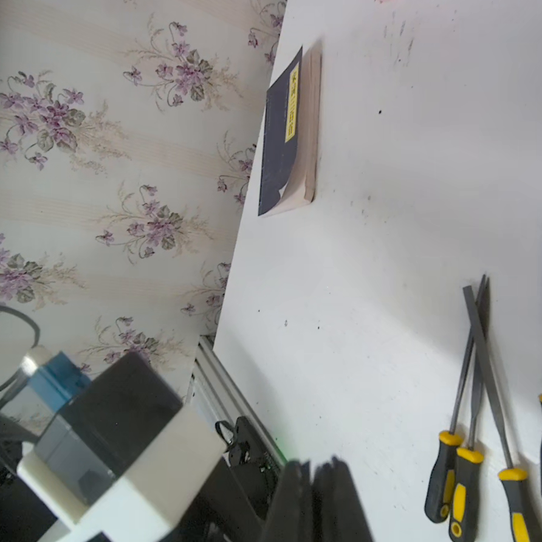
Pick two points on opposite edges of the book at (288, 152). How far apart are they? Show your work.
Actual size ≈ 19.1 cm
Edge pixels: (285, 210), (295, 54)
Size in pixels = √((295 − 285)² + (210 − 54)²) = 156 px
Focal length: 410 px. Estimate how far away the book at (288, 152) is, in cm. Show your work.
Distance = focal length × actual size / size in pixels = 410 × 19.1 / 156 = 50.2 cm
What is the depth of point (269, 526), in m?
0.073
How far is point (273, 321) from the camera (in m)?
0.544
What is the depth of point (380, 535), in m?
0.359
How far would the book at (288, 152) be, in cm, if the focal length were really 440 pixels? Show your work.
Distance = focal length × actual size / size in pixels = 440 × 19.1 / 156 = 53.9 cm
